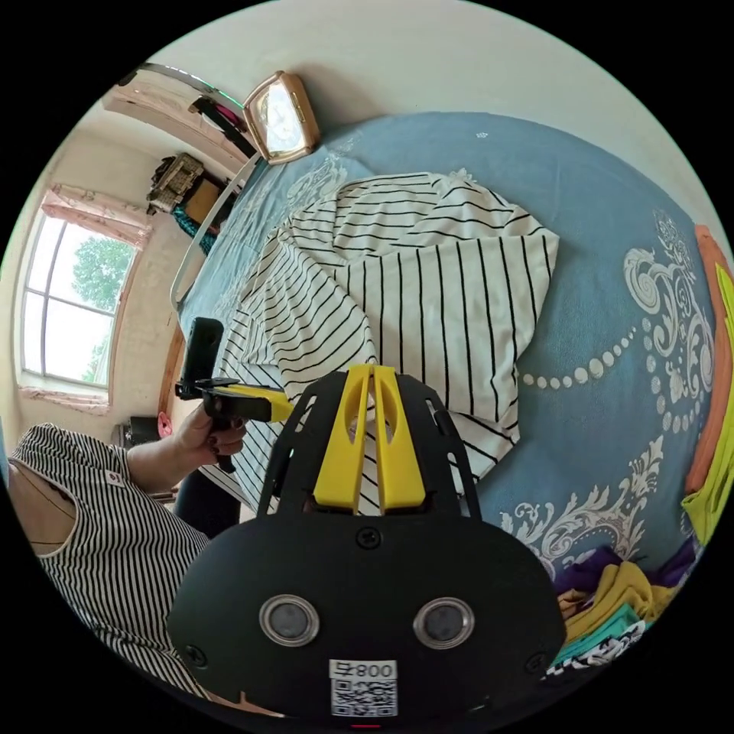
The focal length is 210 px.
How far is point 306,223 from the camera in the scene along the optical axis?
38.6 centimetres

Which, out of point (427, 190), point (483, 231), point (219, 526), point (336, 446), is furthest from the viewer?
point (219, 526)

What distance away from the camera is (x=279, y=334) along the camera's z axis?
35.2cm

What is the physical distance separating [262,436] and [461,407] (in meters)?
0.317

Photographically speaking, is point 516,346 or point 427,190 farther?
point 427,190

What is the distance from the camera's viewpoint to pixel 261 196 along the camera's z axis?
575mm

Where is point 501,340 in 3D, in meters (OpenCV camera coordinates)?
(0.131, -0.035, 0.189)

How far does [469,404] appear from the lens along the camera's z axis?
198 millimetres

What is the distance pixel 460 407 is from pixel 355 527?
7.18 inches

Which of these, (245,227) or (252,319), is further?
(245,227)

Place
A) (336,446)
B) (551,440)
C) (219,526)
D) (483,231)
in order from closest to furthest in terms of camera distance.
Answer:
(336,446)
(551,440)
(483,231)
(219,526)

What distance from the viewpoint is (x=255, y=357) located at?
377 millimetres

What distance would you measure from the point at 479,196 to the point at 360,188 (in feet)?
0.795

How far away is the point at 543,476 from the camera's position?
15.8 cm

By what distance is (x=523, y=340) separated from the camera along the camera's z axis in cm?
18.1

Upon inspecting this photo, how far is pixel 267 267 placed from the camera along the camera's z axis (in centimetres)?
42.3

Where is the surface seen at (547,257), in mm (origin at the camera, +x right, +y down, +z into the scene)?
(198, -130, 166)

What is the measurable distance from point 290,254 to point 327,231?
0.090m

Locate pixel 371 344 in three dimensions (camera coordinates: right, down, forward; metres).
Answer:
(0.003, -0.037, 0.254)

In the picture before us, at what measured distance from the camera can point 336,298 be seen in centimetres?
30.0

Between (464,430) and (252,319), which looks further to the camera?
(252,319)

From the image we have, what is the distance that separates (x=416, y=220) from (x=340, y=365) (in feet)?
0.785

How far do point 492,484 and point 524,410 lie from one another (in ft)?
0.269
